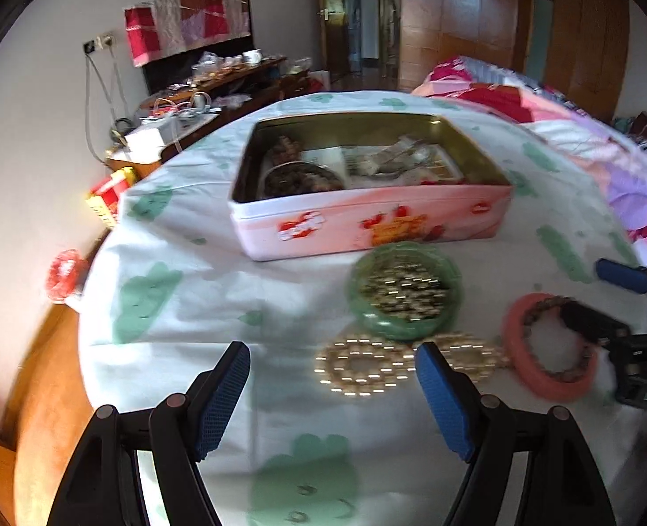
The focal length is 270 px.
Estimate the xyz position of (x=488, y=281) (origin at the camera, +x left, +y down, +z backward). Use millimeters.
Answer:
(-111, 12, -159)

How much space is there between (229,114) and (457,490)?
1476 mm

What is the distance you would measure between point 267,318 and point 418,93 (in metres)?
1.092

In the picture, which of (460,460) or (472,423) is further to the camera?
(460,460)

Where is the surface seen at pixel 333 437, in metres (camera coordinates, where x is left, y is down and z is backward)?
(-0.004, 0.076, -0.101)

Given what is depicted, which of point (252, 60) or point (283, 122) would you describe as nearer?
point (283, 122)

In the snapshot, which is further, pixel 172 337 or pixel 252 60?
pixel 252 60

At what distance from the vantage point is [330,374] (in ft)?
0.403

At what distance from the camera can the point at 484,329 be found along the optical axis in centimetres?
13.6

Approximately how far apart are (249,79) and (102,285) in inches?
68.17

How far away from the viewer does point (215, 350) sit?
0.424 feet

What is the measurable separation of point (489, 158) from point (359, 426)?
0.703 feet

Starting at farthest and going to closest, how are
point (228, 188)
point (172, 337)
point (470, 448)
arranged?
point (228, 188) → point (172, 337) → point (470, 448)

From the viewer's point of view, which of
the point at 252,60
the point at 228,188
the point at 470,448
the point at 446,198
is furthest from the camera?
the point at 252,60

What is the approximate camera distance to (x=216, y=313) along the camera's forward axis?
0.146 m

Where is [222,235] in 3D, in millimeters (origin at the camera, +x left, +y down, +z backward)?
(78, -22, -199)

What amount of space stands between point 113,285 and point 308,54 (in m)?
3.015

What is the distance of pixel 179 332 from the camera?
0.135 m

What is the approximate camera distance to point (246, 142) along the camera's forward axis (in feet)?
0.670

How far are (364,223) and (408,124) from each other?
17.2 centimetres

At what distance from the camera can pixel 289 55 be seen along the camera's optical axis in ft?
6.416

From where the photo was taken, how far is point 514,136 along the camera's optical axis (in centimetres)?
30.8

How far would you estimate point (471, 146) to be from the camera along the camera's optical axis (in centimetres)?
20.4
